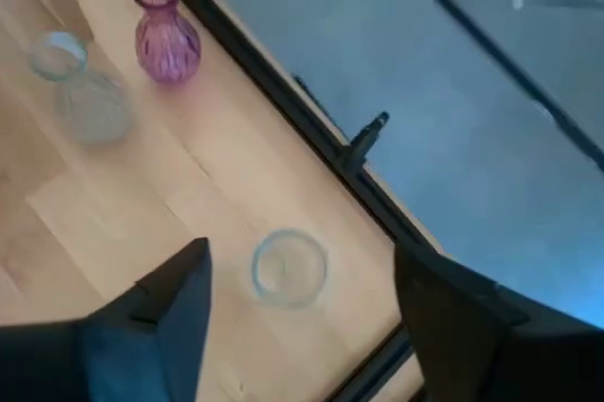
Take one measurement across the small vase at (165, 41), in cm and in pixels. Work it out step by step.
Physical span ≈ 5.5 cm
Edge pixels: (136, 42), (198, 40)
Span in the image = √((198 − 136)² + (42 − 40)²) = 62 px
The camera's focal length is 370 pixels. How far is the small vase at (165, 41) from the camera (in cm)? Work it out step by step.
Depth = focal length × physical span / span in the image = 370 × 5.5 / 62 = 32.8 cm
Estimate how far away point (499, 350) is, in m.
0.065
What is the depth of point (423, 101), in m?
1.417
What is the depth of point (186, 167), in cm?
35.7
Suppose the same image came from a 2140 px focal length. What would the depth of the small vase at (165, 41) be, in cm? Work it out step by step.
Depth = focal length × physical span / span in the image = 2140 × 5.5 / 62 = 189.8 cm
